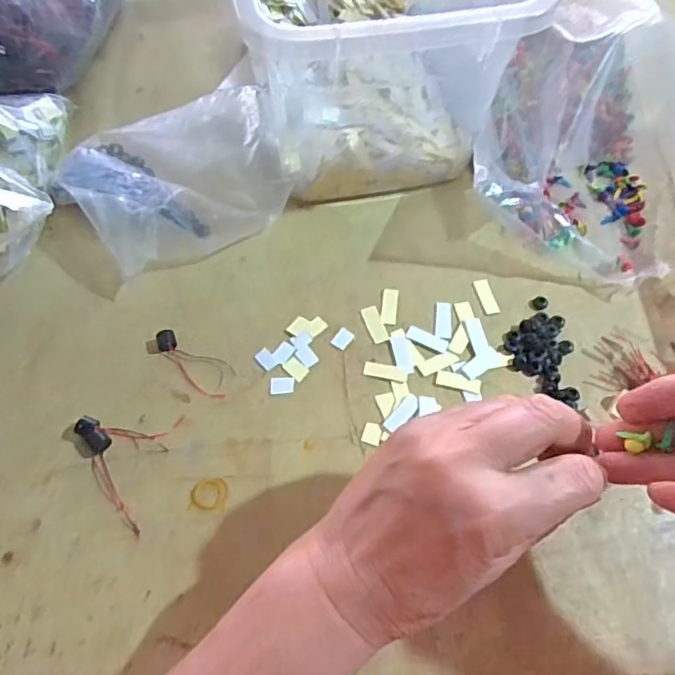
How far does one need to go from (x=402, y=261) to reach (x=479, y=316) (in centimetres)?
6.8

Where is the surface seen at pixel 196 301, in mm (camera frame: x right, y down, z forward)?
(-96, -25, 381)

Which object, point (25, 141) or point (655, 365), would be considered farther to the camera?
point (25, 141)

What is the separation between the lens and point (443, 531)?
0.678ft

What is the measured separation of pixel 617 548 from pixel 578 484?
0.134 metres

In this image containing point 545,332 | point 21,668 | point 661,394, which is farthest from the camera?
point 545,332

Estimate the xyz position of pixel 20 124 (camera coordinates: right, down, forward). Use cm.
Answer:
(-22.8, -15.4, 40.5)

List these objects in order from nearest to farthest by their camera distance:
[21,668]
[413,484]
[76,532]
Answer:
[413,484]
[21,668]
[76,532]

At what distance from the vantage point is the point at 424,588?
21.5 centimetres

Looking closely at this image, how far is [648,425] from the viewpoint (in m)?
0.250

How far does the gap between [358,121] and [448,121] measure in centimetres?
7.5

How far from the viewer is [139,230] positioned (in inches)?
14.47

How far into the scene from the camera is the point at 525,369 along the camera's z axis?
0.365 m

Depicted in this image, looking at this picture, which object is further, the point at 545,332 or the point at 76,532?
the point at 545,332

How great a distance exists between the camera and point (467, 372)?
36.2 centimetres

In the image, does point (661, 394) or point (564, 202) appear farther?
point (564, 202)

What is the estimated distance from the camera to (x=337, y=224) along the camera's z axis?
0.421 meters

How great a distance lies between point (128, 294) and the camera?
385 mm

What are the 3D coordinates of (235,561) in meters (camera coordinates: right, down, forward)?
(-0.054, 0.119, 0.299)

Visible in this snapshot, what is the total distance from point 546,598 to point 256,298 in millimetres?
250

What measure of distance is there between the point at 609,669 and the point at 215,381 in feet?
0.870

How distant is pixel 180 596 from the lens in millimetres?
293

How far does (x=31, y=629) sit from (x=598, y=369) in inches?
14.17
